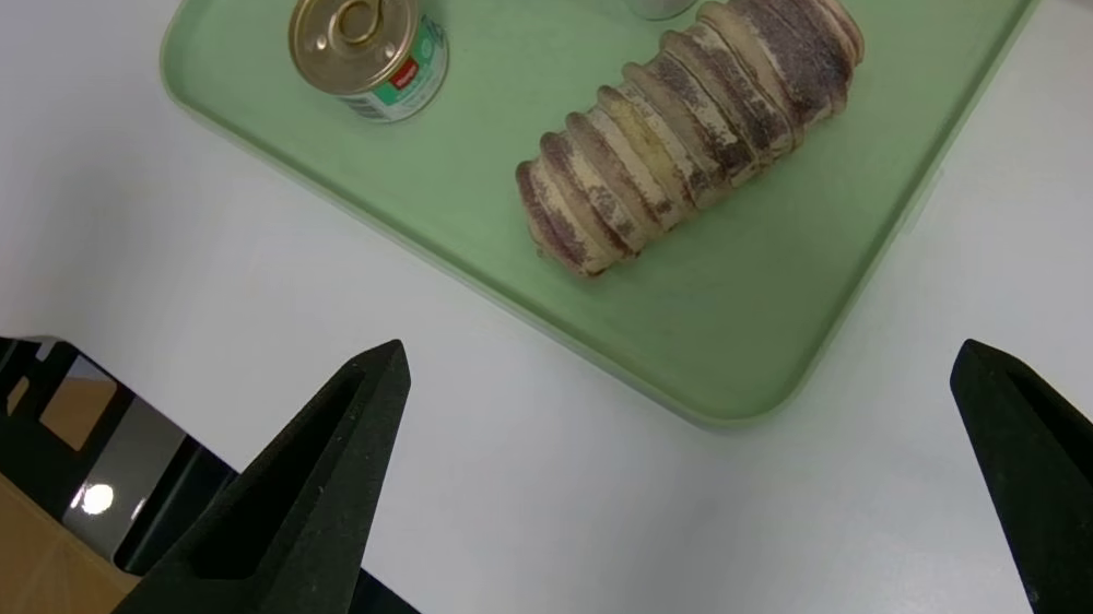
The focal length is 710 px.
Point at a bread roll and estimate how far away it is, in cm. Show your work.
Location: (683, 134)
Opposite edges: (643, 63), (735, 189)
Apparent span = √((735 - 643)² + (189 - 63)²) = 156 px
Actual span ≈ 6.2 cm
Depth = focal length · actual span / apparent span = 710 · 6.2 / 156 = 28.2 cm
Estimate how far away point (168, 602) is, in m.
0.071
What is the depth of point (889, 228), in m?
0.294
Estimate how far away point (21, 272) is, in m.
0.400
